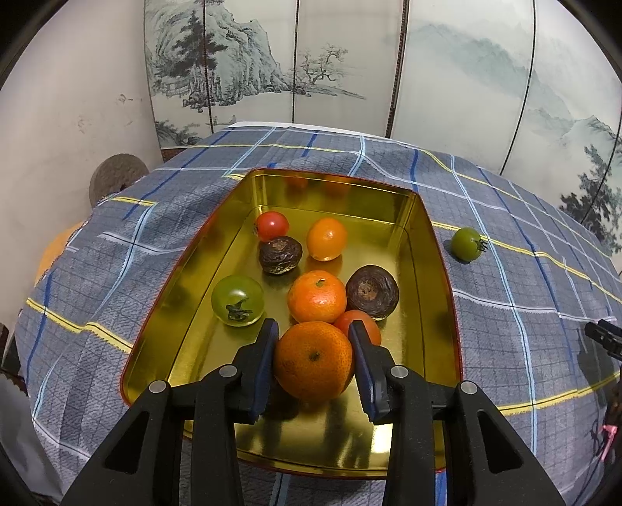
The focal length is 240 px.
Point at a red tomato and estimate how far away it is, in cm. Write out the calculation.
Pixel: (271, 224)
Edge pixels: (255, 230), (286, 219)
Span in the image = √((286 - 255)² + (230 - 219)²) = 33 px
Real span ≈ 3.0 cm
Depth = focal length · real span / span in the image = 240 · 3.0 / 33 = 21.8 cm
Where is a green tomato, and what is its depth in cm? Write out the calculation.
Pixel: (236, 296)
Edge pixels: (237, 275), (237, 326)
Span in the image = 326 - 275 = 51 px
Real span ≈ 3.4 cm
Depth = focal length · real span / span in the image = 240 · 3.4 / 51 = 16.0 cm
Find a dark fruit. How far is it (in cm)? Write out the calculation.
Pixel: (372, 290)
Edge pixels: (348, 281), (397, 302)
Span in the image = √((397 - 348)² + (302 - 281)²) = 53 px
Real span ≈ 3.9 cm
Depth = focal length · real span / span in the image = 240 · 3.9 / 53 = 17.7 cm
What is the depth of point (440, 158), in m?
0.400
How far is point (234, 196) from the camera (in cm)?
20.3
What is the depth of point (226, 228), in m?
0.200
